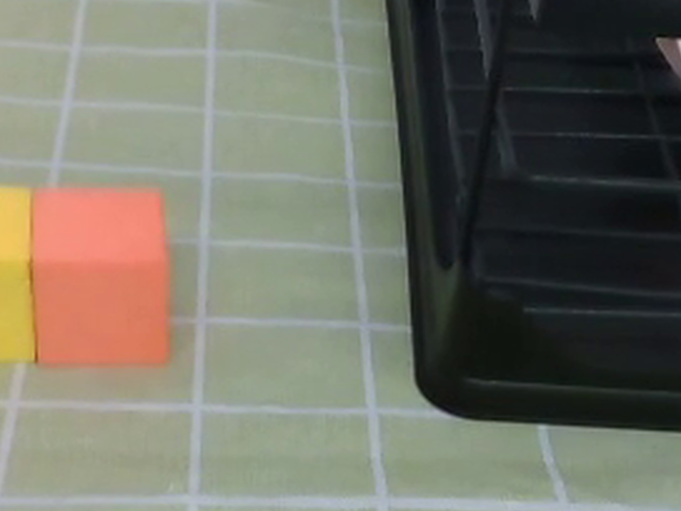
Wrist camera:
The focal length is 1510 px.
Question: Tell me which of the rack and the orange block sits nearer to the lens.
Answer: orange block

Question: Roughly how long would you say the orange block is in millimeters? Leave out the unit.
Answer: 50

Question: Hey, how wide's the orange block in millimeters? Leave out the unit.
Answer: 36

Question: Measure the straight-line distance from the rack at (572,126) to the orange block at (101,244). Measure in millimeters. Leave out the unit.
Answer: 195

